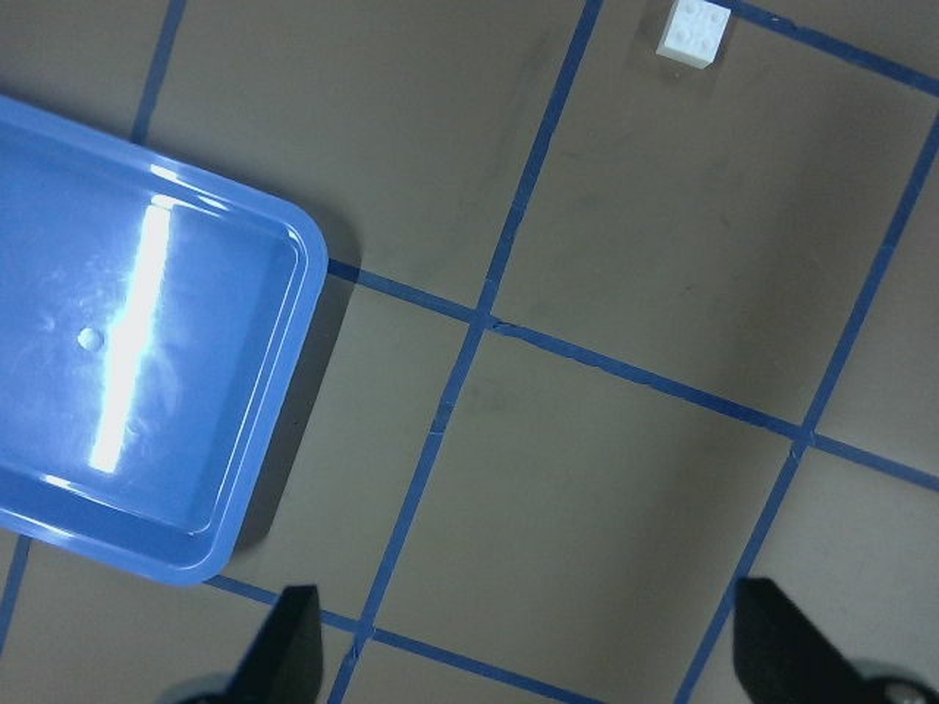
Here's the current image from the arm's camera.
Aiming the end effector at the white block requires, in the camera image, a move up.
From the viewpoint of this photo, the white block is 40.7 cm away.
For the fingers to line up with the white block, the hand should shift 12.1 cm to the right.
